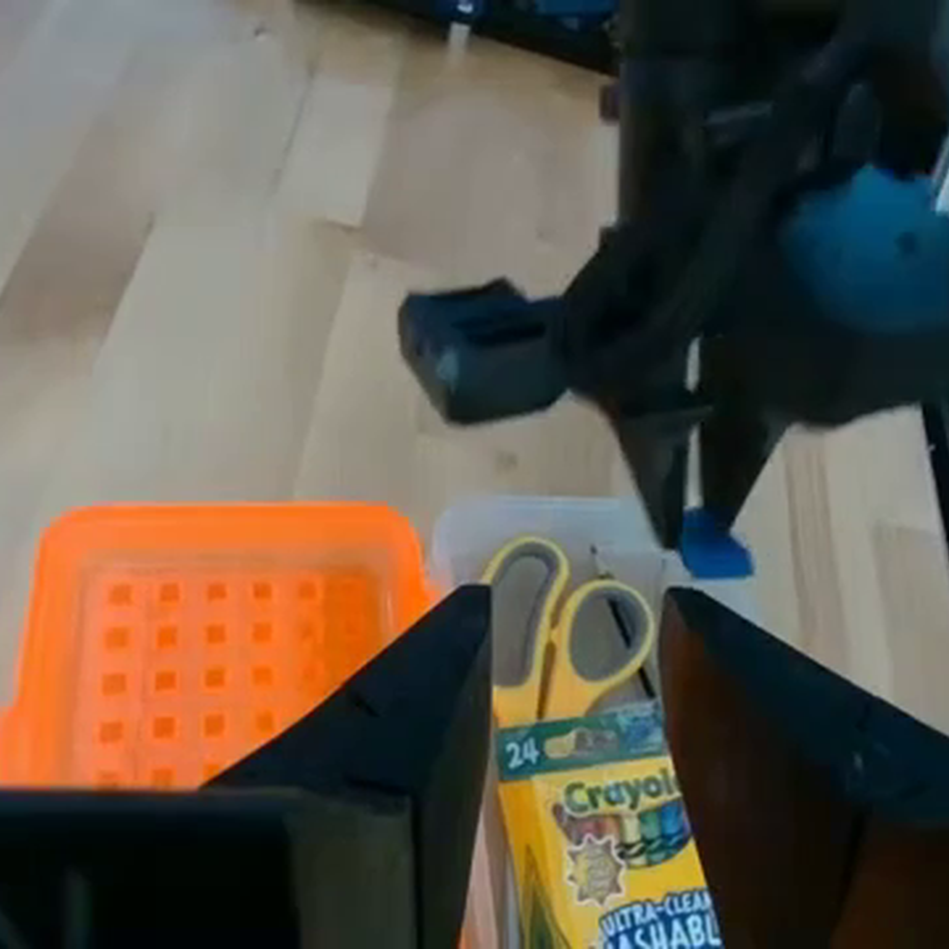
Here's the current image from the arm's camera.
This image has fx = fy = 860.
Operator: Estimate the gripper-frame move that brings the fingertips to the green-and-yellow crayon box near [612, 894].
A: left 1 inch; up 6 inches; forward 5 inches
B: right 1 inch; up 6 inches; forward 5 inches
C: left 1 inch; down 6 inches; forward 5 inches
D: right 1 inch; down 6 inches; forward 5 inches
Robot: D
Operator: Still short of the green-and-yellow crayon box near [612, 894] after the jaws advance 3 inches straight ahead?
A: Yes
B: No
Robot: A
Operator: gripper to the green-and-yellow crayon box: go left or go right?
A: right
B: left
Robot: A
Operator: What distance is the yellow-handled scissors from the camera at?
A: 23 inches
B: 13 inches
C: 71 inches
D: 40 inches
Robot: B
